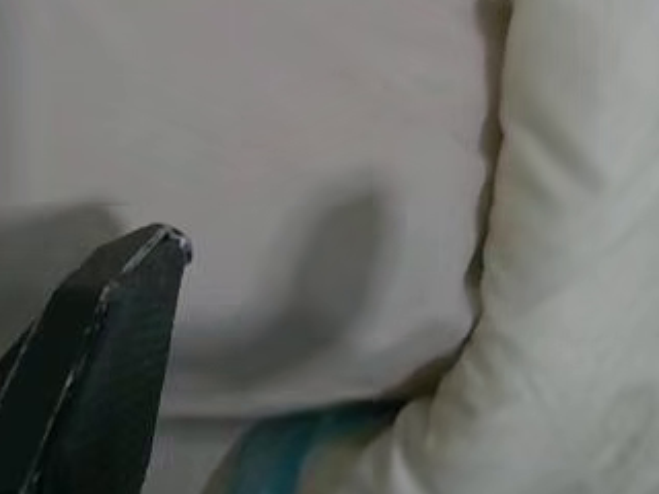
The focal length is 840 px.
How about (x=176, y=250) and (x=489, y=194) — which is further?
(x=489, y=194)

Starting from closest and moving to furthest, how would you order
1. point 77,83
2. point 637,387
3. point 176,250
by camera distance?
point 176,250 < point 77,83 < point 637,387

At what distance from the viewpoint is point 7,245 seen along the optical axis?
0.492 feet

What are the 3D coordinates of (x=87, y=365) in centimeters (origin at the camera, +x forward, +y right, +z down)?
(8.0, -2.2, 1.1)

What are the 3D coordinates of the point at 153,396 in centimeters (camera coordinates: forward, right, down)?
(10.0, -2.0, 1.7)

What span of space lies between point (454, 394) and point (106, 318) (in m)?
0.128

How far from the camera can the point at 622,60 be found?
0.185 meters

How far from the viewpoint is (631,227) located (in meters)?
0.195

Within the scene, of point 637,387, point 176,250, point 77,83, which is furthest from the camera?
point 637,387

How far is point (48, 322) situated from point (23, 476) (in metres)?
0.018

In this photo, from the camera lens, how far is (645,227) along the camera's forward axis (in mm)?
197

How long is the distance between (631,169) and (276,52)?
8.7 centimetres

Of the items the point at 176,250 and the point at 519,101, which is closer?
the point at 176,250

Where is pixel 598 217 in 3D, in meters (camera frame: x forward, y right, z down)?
(0.192, 0.063, -0.007)

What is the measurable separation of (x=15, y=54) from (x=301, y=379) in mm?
96

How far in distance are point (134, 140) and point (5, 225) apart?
27 millimetres

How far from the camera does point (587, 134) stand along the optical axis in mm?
188

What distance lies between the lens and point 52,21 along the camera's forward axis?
144 millimetres

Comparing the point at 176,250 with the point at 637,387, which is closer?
the point at 176,250

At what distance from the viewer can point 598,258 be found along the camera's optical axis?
7.65 inches

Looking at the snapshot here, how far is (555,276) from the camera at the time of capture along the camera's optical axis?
19.3 centimetres

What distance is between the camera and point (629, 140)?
0.625 ft
